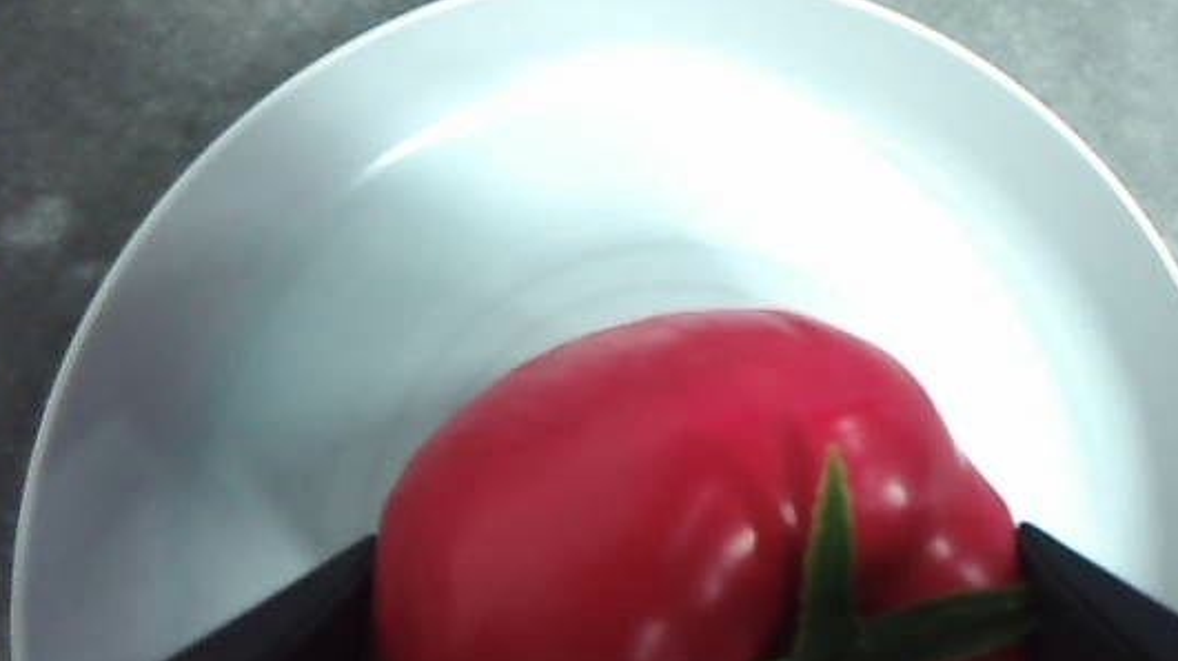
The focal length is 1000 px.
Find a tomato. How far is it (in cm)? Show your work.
Position in the image: (602, 537)
Edge pixels: (376, 578), (1017, 578)
Size in the image = 1017 - 376 = 641 px
Actual size ≈ 7.0 cm
Distance = focal length · actual size / size in the image = 1000 · 7.0 / 641 = 10.9 cm
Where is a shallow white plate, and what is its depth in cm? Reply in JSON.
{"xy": [546, 158], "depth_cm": 16.9}
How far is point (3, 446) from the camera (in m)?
0.157
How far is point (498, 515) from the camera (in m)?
0.105
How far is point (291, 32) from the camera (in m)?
0.169
